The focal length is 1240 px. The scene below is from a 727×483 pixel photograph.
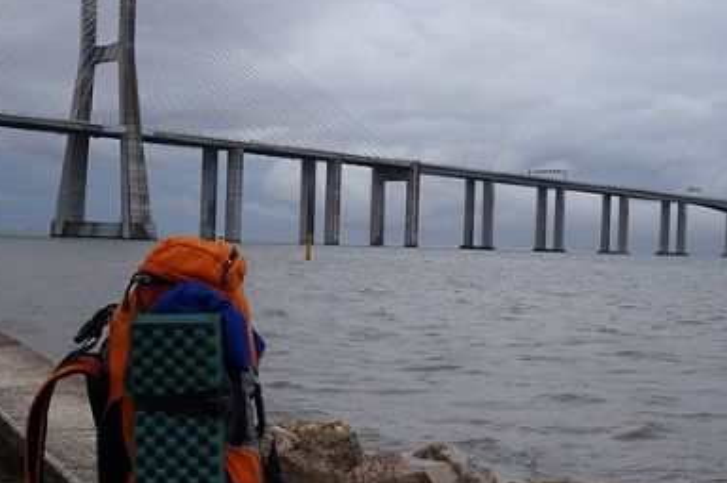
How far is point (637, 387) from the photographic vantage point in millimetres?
16519

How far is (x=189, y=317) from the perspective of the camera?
2968 millimetres

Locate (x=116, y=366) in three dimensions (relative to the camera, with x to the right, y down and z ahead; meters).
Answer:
(-0.60, 0.31, 3.06)

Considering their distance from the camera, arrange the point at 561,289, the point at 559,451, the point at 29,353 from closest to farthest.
1. the point at 29,353
2. the point at 559,451
3. the point at 561,289

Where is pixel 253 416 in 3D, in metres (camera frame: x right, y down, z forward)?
(-0.28, 0.45, 3.24)

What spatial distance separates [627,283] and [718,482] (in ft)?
165

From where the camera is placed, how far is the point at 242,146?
7740 cm

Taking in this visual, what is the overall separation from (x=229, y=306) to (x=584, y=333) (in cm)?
2387

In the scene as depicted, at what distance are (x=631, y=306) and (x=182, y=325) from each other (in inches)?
1428

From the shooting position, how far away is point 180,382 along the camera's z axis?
299 centimetres

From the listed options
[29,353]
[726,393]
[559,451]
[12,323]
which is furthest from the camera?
[12,323]

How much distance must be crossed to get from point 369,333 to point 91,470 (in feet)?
64.2

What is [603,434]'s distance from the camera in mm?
12703

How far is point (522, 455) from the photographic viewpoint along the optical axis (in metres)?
11.5

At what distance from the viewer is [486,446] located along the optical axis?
1198 cm

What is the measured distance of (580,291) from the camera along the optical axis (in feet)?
161

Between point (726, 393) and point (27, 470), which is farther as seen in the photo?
point (726, 393)

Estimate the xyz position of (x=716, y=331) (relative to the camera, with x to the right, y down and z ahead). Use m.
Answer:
(8.14, 2.07, 27.95)

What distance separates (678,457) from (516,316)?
20633 mm

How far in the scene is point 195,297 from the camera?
3063 millimetres

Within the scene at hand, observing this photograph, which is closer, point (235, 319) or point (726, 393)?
point (235, 319)

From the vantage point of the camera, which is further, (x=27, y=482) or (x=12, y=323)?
(x=12, y=323)

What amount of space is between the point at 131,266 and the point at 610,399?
3966 centimetres
